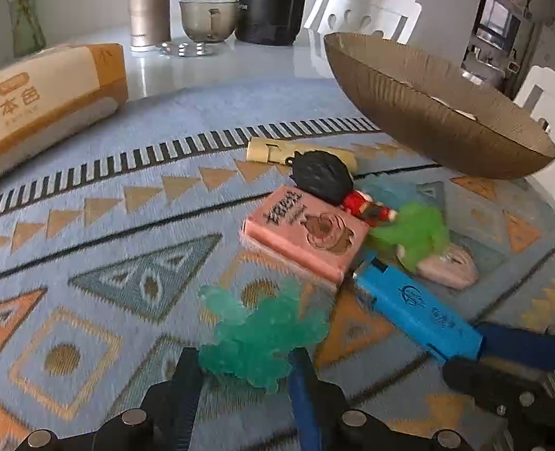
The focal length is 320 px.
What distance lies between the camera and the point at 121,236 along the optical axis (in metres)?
0.165

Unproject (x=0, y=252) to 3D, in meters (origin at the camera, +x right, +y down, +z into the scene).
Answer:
(-0.169, 0.009, 0.143)

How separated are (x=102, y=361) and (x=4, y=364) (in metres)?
0.056

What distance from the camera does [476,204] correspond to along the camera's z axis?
0.806 ft

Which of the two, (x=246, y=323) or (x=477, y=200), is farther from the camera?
(x=477, y=200)

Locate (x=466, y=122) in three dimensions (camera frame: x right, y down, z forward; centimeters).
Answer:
(13.1, -7.5, 18.6)

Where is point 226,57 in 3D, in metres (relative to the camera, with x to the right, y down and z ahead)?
(-0.067, -0.252, 0.427)

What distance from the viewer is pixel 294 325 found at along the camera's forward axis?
0.405 ft

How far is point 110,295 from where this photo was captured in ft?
0.453

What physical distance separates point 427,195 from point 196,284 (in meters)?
0.189

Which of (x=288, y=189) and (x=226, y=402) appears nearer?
(x=226, y=402)

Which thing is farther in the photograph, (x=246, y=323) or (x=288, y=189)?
(x=288, y=189)

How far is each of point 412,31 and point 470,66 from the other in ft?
11.663

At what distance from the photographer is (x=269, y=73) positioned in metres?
0.383

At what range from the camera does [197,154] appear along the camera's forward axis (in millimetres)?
228

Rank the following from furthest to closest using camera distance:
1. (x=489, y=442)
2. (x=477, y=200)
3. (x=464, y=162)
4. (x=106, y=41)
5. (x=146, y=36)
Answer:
(x=106, y=41) > (x=146, y=36) > (x=477, y=200) > (x=464, y=162) > (x=489, y=442)

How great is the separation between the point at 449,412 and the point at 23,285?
0.754 ft

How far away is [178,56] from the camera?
423 millimetres

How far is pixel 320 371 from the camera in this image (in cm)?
12.8

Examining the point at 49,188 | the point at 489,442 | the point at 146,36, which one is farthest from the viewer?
the point at 146,36

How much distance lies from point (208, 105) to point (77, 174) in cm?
14.3

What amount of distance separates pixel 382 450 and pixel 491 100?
432 mm

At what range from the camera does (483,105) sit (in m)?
0.336
